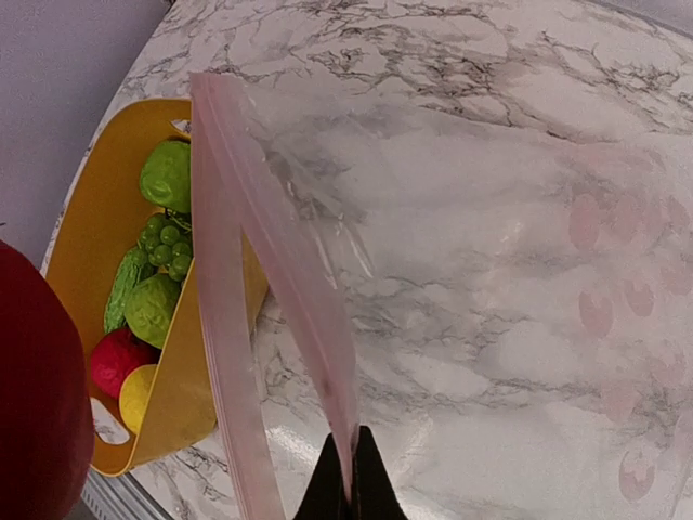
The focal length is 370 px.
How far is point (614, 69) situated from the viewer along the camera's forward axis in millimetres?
251

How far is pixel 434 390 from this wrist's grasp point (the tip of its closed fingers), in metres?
0.190

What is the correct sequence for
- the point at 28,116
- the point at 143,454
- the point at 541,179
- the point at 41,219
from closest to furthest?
1. the point at 143,454
2. the point at 541,179
3. the point at 28,116
4. the point at 41,219

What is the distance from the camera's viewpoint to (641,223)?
22.5 centimetres

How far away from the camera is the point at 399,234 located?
29.9 cm

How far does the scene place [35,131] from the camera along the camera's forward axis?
486 millimetres

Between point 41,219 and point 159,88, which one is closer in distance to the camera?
point 159,88

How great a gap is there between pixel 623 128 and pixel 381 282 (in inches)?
9.93

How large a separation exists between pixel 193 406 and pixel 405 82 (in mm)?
343

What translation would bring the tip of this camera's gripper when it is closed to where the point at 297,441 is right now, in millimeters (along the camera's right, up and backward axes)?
(-36, -106, -198)

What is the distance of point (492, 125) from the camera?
288 millimetres

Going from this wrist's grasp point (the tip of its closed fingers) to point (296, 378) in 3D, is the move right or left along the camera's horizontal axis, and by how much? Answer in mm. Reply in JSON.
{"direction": "left", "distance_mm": 37}

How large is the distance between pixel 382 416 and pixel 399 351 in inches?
2.10

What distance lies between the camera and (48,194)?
1.768ft

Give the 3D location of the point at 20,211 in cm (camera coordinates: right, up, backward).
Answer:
(-57.5, 8.1, -50.1)

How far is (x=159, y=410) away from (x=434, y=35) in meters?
0.415

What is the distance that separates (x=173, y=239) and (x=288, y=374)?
160mm

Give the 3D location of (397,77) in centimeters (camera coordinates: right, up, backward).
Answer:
(5.8, 17.4, -33.2)

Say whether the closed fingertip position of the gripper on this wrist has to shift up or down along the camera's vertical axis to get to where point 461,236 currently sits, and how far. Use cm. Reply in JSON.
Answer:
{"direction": "up", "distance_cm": 6.7}

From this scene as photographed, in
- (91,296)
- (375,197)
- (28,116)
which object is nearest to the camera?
(375,197)

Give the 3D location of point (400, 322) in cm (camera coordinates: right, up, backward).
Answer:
(4.8, -5.1, -28.4)

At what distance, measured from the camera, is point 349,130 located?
0.339 meters

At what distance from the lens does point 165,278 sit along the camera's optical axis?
31.9 centimetres

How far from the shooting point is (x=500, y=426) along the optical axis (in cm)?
23.8

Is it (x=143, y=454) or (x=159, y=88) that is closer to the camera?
(x=143, y=454)

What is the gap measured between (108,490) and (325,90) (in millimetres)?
566

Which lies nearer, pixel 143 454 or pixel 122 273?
pixel 143 454
